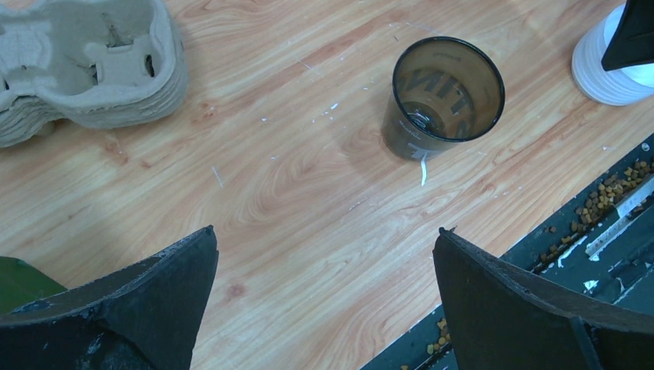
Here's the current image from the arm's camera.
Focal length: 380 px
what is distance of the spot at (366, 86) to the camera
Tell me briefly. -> The distance between the lens and the spot at (366, 86) is 386 mm.
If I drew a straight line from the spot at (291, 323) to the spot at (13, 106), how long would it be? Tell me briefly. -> Measured point to point, the spot at (291, 323) and the spot at (13, 106) are 269 mm apart.
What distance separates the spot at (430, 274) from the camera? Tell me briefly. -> The distance between the lens and the spot at (430, 274) is 344 mm.
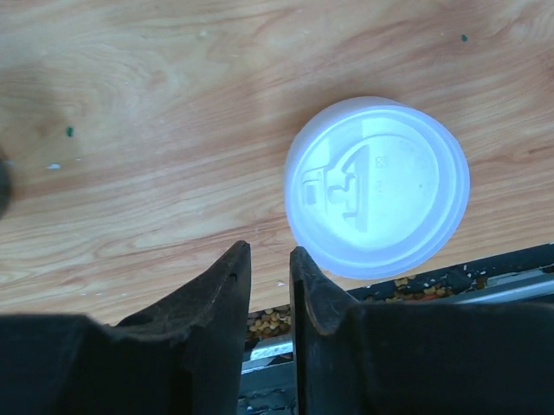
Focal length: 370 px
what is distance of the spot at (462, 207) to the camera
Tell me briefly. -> The distance between the lens and the spot at (462, 207) is 184 mm.
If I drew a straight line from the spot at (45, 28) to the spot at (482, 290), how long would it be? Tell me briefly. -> Measured point to point, the spot at (45, 28) and the spot at (482, 290) are 341 mm apart.
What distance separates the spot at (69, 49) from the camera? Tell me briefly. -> The distance between the lens and the spot at (69, 49) is 203 mm.
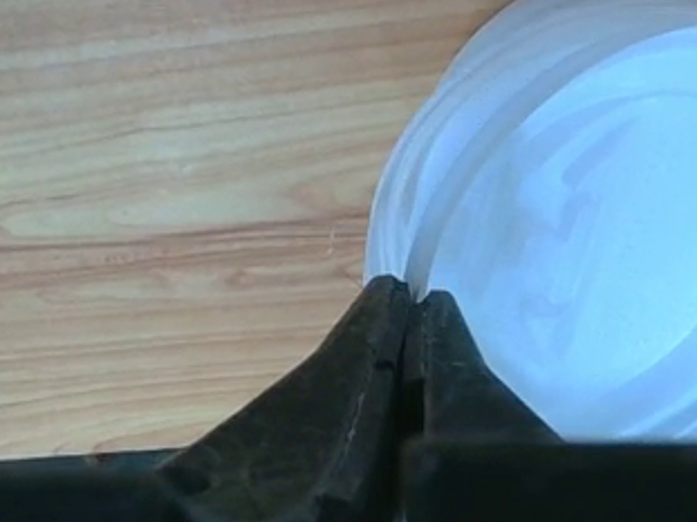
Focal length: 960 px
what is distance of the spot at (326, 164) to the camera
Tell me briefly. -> The distance between the lens and the spot at (326, 164) is 233 mm.
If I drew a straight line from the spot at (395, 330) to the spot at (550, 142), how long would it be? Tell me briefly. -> Measured point to point, the spot at (395, 330) and the spot at (550, 142) are 42 mm apart.
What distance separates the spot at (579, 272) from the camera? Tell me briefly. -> The distance between the lens and the spot at (579, 272) is 158 mm.
